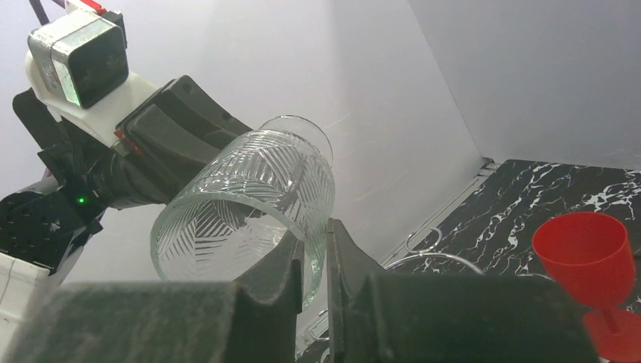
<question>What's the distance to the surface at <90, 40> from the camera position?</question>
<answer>7.1 inches.</answer>
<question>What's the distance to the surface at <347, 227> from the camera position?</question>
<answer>31.5 inches.</answer>
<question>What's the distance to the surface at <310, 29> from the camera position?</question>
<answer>27.0 inches.</answer>
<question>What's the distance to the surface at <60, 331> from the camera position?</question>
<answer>1.3 inches.</answer>
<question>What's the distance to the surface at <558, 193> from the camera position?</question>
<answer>25.1 inches.</answer>
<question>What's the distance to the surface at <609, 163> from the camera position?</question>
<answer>24.2 inches.</answer>
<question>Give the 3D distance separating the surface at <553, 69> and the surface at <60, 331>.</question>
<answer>29.6 inches.</answer>
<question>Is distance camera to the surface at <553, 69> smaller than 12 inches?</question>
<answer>No.</answer>
